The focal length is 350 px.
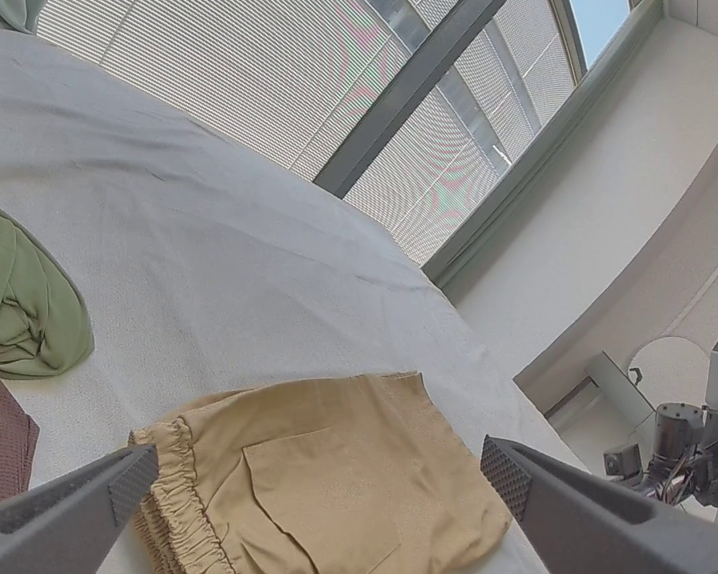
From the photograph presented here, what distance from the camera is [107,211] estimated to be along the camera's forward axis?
0.333 meters

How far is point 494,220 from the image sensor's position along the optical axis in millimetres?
2121

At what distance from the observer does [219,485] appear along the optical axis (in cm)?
18.7

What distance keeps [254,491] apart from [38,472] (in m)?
0.137

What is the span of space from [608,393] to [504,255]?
44.48 inches

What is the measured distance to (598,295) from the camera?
1802 millimetres

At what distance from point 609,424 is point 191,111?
10.197ft

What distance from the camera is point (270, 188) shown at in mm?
894

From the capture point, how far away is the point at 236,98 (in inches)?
43.64

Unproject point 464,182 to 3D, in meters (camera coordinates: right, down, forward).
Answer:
(0.634, -0.609, 1.998)

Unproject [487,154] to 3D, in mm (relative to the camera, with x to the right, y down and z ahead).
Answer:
(776, -770, 1943)

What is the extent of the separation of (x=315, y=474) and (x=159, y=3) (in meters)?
1.222

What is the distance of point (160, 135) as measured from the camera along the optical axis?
24.47 inches

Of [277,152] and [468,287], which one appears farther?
[468,287]

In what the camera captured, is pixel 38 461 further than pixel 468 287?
No

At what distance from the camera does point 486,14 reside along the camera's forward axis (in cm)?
123.2

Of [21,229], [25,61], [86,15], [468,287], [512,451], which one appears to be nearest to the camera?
[512,451]

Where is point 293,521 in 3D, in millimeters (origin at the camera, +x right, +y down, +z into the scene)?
(-40, 157, 204)

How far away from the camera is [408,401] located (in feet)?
1.683

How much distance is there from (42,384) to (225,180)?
0.614 metres

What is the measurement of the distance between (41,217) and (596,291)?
7.488 feet

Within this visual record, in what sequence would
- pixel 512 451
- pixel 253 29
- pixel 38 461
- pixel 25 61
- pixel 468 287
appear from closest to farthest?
1. pixel 512 451
2. pixel 38 461
3. pixel 25 61
4. pixel 253 29
5. pixel 468 287

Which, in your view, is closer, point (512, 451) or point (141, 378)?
point (512, 451)
